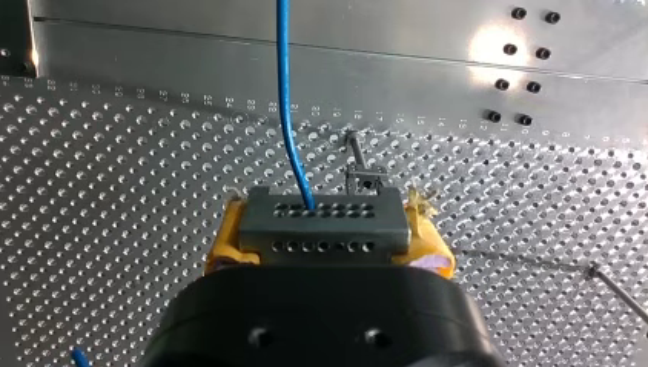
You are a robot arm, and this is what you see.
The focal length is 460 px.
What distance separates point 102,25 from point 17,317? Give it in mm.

355 millimeters

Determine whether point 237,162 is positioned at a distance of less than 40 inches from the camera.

Yes

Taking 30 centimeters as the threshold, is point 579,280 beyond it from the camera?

Yes

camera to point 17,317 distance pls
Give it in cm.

53.7 centimeters

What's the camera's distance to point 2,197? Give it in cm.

48.6 centimeters

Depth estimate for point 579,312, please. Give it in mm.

539 millimeters

